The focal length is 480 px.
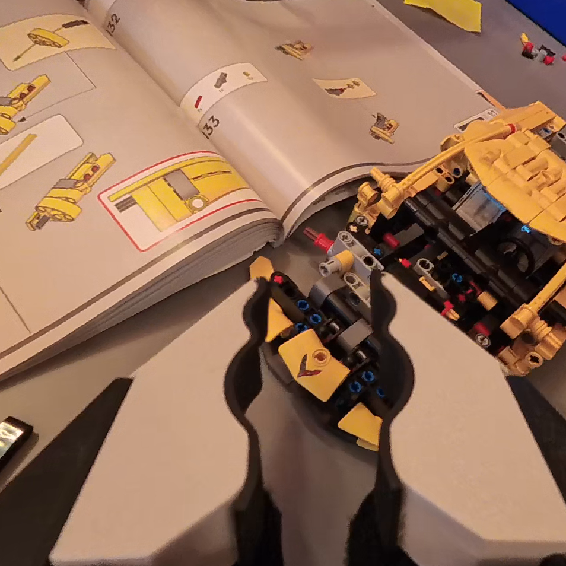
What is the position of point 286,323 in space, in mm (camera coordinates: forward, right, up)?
(199, 3, -19)

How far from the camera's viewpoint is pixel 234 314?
0.113 metres

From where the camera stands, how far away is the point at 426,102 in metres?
0.362

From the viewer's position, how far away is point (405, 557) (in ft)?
0.541

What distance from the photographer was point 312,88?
30.9 cm

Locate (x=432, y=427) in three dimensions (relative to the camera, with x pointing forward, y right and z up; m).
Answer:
(0.078, 0.026, -0.026)

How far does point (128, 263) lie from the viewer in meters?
0.197

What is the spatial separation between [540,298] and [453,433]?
0.141 metres

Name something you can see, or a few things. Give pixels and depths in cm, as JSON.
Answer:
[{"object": "small black-and-yellow subassembly", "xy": [324, 362], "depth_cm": 17.6}]

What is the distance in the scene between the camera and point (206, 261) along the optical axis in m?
0.211

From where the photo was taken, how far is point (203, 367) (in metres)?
0.096

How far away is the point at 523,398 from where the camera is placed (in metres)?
0.083
